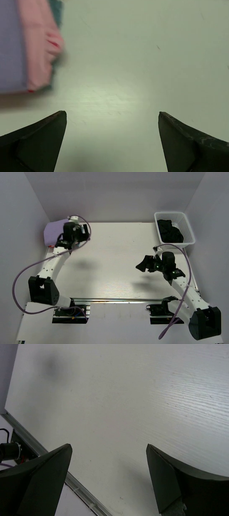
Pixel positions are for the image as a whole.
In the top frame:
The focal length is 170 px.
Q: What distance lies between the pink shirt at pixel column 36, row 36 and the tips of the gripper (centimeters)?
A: 19.9 cm
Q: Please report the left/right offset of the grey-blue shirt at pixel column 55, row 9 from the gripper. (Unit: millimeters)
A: 136 mm left
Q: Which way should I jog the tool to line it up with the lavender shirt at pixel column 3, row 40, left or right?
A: left
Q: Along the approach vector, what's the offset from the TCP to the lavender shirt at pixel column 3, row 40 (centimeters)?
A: 13.7 cm
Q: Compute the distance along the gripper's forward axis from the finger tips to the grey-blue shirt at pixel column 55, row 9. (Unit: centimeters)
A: 30.3 cm
